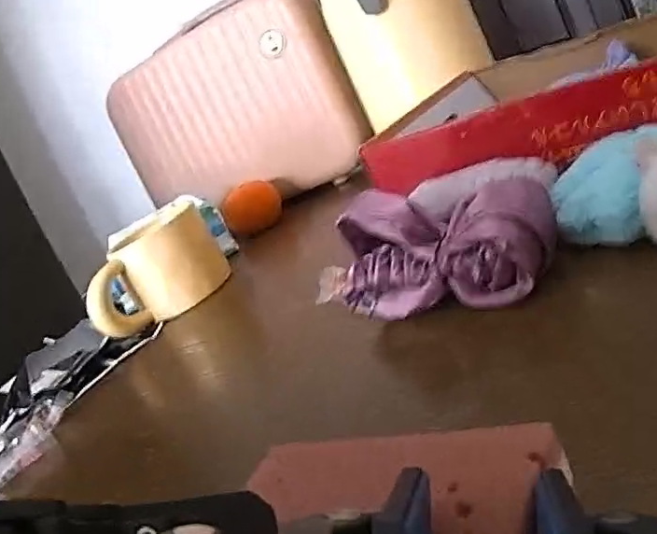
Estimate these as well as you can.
(1) I need to know which is nearer the camera, point (324,344) or point (61,451).
(A) point (61,451) (B) point (324,344)
Solution: B
(2) Could you tell me how far apart point (540,164) and point (61,451) really are?
(A) 36.5 cm (B) 129.0 cm (C) 68.6 cm (D) 242.6 cm
Solution: A
(3) Looking at this photo, is point (207,216) or point (540,164) farther from where the picture was taken?
(A) point (540,164) (B) point (207,216)
Solution: B
(4) For this image, is point (31,308) less than 30 cm away from the camera?
(A) No (B) Yes
Solution: A
(5) Looking at this photo, is point (277,323) or point (617,363) farther from where the picture was taken?
(A) point (617,363) (B) point (277,323)
Solution: B
